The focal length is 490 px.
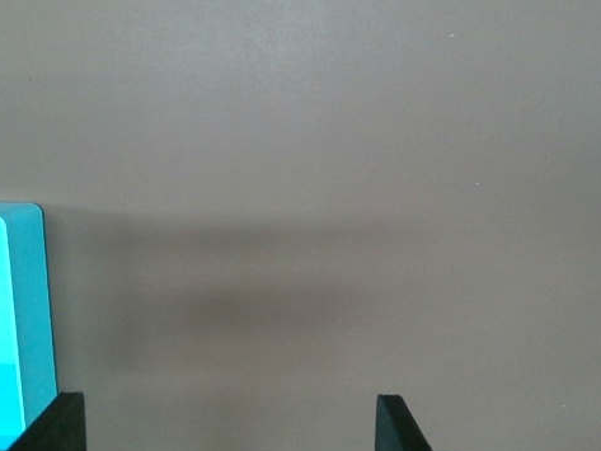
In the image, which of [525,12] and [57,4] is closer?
[57,4]

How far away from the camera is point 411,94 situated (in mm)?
544

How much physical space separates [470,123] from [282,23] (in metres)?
0.233

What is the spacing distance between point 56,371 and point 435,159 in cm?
51.7

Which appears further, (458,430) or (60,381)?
(458,430)

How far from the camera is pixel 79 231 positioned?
547 mm

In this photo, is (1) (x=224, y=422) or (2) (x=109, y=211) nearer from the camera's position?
(2) (x=109, y=211)

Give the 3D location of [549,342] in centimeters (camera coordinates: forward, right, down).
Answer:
(62.9, 30.6, 14.4)

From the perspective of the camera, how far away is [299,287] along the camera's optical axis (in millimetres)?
585

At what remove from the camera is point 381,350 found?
2.010 feet

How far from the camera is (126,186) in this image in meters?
0.540

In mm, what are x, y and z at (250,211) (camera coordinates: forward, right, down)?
(559, -57, -16)

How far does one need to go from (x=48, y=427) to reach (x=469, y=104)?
529mm

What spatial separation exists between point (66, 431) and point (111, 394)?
20.44 inches

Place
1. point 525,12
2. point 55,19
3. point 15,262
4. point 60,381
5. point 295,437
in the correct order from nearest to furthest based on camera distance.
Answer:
1. point 15,262
2. point 55,19
3. point 525,12
4. point 60,381
5. point 295,437

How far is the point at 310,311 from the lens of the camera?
593 mm

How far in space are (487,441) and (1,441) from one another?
0.613 metres

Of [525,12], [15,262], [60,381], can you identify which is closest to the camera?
[15,262]

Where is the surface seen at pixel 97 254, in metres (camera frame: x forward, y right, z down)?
(0.555, -0.236, 0.034)

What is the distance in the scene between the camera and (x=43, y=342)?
1.763 ft

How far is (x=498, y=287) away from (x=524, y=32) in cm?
28.9

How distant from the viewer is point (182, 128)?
1.742ft

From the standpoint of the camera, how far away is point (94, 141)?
0.526 metres
